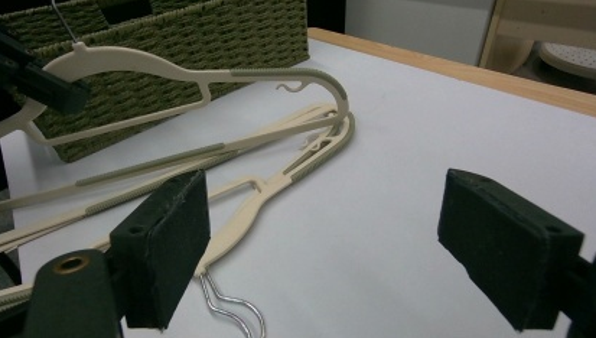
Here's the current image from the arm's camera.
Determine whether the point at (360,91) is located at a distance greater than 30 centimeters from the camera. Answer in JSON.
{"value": true}
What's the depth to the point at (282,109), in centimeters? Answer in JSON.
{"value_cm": 39.8}
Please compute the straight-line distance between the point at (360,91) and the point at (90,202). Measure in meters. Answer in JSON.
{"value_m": 0.331}
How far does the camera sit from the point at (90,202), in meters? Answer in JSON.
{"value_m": 0.299}
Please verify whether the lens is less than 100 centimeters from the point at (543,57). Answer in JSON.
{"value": false}
